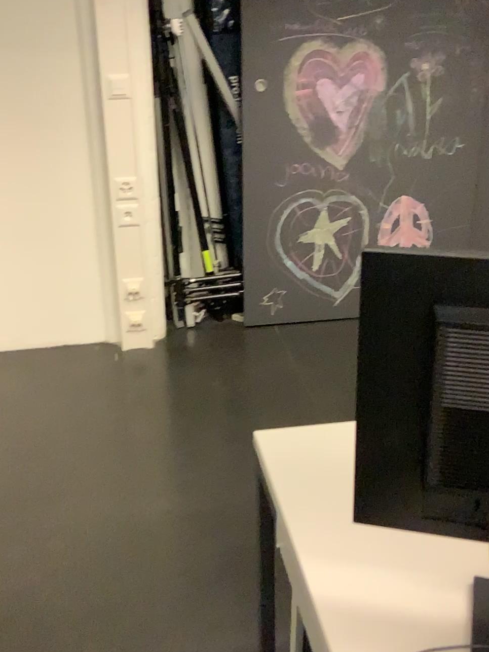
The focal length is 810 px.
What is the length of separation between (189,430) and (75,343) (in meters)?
0.87

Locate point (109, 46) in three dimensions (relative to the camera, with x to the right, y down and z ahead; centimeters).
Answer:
(-50, -104, 294)

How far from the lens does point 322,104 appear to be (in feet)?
10.7

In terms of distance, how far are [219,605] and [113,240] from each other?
5.36ft

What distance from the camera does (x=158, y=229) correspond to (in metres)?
3.49

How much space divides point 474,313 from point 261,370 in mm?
2396

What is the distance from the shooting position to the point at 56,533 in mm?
2332

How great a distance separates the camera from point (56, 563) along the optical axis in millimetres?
2218

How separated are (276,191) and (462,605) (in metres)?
2.50

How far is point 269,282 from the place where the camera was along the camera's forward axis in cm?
357

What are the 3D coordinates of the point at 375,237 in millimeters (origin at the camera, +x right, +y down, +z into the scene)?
(563, -383, 3464)

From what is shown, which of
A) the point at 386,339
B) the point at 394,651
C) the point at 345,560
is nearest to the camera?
the point at 386,339

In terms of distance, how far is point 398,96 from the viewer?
3.29m

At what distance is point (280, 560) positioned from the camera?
4.15 feet

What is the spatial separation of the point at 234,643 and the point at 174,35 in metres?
2.42

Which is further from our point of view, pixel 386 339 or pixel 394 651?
pixel 394 651

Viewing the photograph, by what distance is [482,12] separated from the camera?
3209 millimetres

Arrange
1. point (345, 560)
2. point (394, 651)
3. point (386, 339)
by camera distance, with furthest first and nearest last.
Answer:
1. point (345, 560)
2. point (394, 651)
3. point (386, 339)

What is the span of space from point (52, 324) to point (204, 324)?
0.66 meters

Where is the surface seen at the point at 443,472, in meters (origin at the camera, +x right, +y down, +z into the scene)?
(0.23, 0.17, 0.94)

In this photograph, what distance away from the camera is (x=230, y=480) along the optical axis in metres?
2.57

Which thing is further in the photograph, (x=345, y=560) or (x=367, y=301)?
(x=345, y=560)
